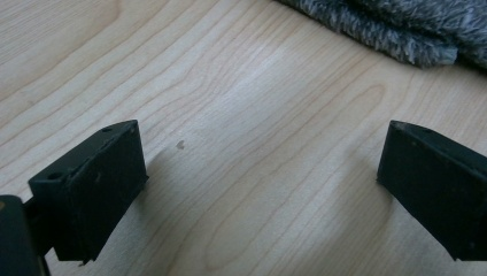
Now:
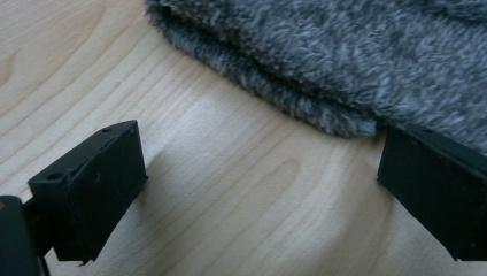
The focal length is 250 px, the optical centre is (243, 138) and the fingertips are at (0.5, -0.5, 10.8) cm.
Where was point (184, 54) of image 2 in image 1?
[272, 0]
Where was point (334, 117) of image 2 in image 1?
[418, 46]
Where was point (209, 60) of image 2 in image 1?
[300, 1]
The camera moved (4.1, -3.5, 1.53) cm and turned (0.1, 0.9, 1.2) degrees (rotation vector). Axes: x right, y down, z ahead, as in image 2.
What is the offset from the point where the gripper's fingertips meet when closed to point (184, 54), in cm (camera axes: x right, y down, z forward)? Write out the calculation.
Same point in image 1: (272, 0)
Lens distortion: small
With the camera's turn undone = (272, 0) rotated by (-0.1, -0.9, -1.2) degrees = (265, 0)
Parallax in x = 265 - 184 = 81 px
Pixels from centre = 265 - 243 = 22 px
Depth = (focal length * move right - pixels from centre * move ahead) / parallax = (250 * 4.1 - 22 * 1.53) / 81 = (1025 - 33.66) / 81 = 991.34 / 81 = 12.2 cm
Right of the camera = (x - centre x) * depth / focal length = (184 - 243) * 12.2 / 250 = -2.9 cm
Down from the camera = (y - centre y) * depth / focal length = (54 - 138) * 12.2 / 250 = -4.1 cm
Offset = (right, down, depth) - fingertips = (-2.9, -4.1, 12.2) - (0.5, -0.5, 10.8) = (-3.4, -3.6, 1.4) cm
Is that point where the fingertips would close? no
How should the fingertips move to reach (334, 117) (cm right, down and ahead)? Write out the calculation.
Same point in image 1: (418, 46)
Lens distortion: small
With the camera's turn undone = (418, 46) rotated by (-0.1, -0.9, -1.2) degrees = (410, 44)
Parallax in x = 410 - 334 = 76 px
Pixels from centre = 410 - 243 = 167 px
Depth = (focal length * move right - pixels from centre * move ahead) / parallax = (250 * 4.1 - 167 * 1.53) / 76 = (1025 - 255.51) / 76 = 769.49 / 76 = 10.1 cm
Right of the camera = (x - centre x) * depth / focal length = (334 - 243) * 10.1 / 250 = 3.7 cm
Down from the camera = (y - centre y) * depth / focal length = (117 - 138) * 10.1 / 250 = -0.8 cm
Offset = (right, down, depth) - fingertips = (3.7, -0.8, 10.1) - (0.5, -0.5, 10.8) = (3.2, -0.3, -0.7) cm
Is that point where the fingertips would close? maybe
